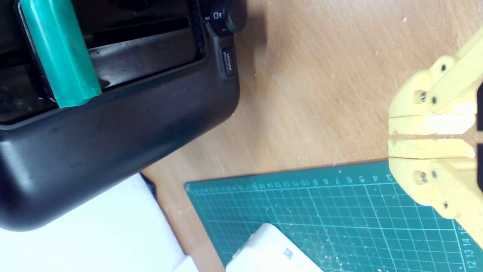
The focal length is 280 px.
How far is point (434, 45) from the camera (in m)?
0.231
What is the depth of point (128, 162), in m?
0.231
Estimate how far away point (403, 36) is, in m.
0.242
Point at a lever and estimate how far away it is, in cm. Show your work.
Position in the image: (60, 52)
Edge pixels: (36, 57), (84, 40)
Size in pixels = sqrt((84 - 36)^2 + (57 - 40)^2) = 51 px
Actual size ≈ 2.9 cm
Depth = focal length * actual size / size in pixels = 280 * 2.9 / 51 = 15.9 cm
